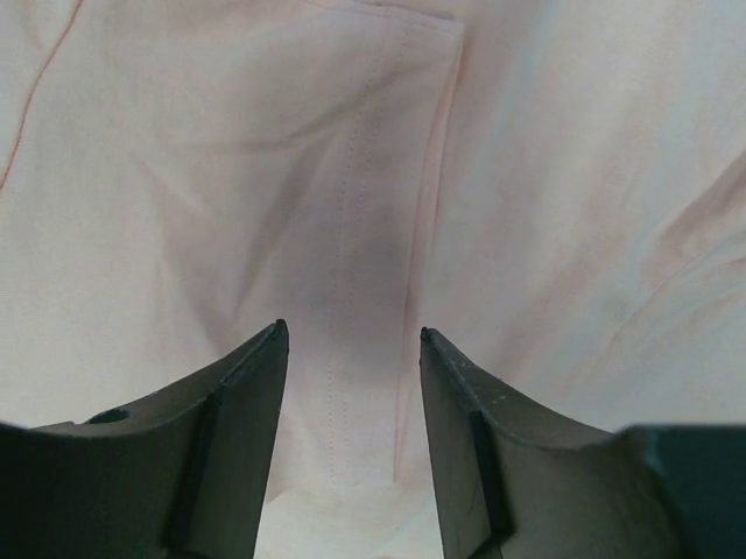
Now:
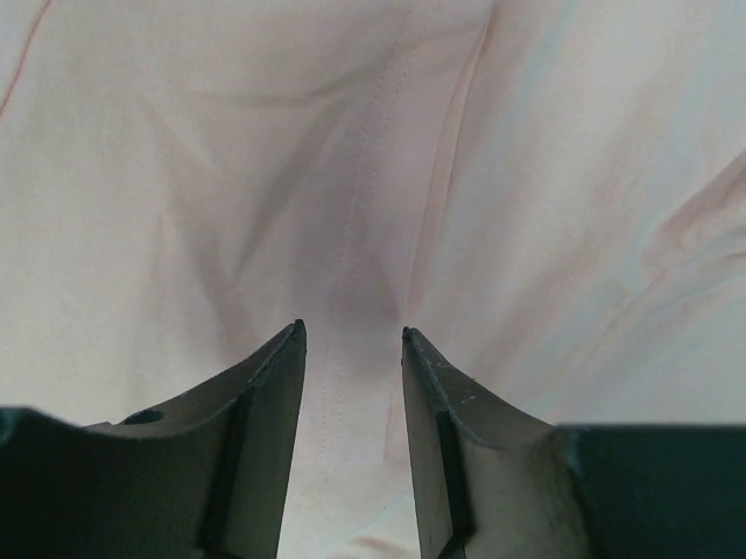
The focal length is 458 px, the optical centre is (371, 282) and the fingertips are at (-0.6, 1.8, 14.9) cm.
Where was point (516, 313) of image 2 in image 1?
[516, 332]
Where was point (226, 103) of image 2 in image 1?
[212, 151]
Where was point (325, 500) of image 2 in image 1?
[339, 523]
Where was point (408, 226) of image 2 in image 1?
[398, 254]
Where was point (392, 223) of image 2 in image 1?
[382, 252]
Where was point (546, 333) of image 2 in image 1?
[548, 350]
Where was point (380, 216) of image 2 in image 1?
[370, 246]
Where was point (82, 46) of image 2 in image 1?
[74, 110]
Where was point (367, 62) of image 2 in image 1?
[344, 100]
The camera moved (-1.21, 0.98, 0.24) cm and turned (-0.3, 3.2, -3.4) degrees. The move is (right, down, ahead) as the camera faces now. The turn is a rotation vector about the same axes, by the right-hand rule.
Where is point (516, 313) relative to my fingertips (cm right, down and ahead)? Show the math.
In image 1: (516, 332)
Lens distortion: small
With the camera's turn undone = (516, 332) rotated by (0.3, -3.2, 3.4) degrees = (485, 336)
Disparity in x = 485 − 516 = -31 px
Pixels from centre = 485 − 371 = 114 px
Depth = (focal length × move right − pixels from centre × move ahead) ÷ disparity = (458 × (-1.21) − 114 × 0.24) ÷ (-31) = (-554.18 − 27.36) ÷ (-31) = -581.54 ÷ (-31) = 18.8 cm
Right of the camera = (x − centre x) × depth ÷ focal length = (516 − 371) × 18.8 ÷ 458 = 6.0 cm
Down from the camera = (y − centre y) × depth ÷ focal length = (313 − 282) × 18.8 ÷ 458 = 1.3 cm
From the fingertips = (right, down, depth) − fingertips = (6.0, 1.3, 18.8) − (-0.6, 1.8, 14.9) = (6.6, -0.5, 3.9) cm
If I closed now, would that point be between the fingertips? no
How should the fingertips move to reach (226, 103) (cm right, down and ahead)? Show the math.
In image 1: (212, 151)
Lens distortion: small
With the camera's turn undone = (212, 151) rotated by (0.3, -3.2, 3.4) degrees = (191, 135)
Disparity in x = 191 − 226 = -35 px
Pixels from centre = 191 − 371 = -180 px
Depth = (focal length × move right − pixels from centre × move ahead) ÷ disparity = (458 × (-1.21) − (-180) × 0.24) ÷ (-35) = (-554.18 − (-43.2)) ÷ (-35) = -510.98 ÷ (-35) = 14.6 cm
Right of the camera = (x − centre x) × depth ÷ focal length = (226 − 371) × 14.6 ÷ 458 = -4.6 cm
Down from the camera = (y − centre y) × depth ÷ focal length = (103 − 282) × 14.6 ÷ 458 = -5.7 cm
From the fingertips = (right, down, depth) − fingertips = (-4.6, -5.7, 14.6) − (-0.6, 1.8, 14.9) = (-4.0, -7.5, -0.3) cm
If I closed now, would that point be between the fingertips? no
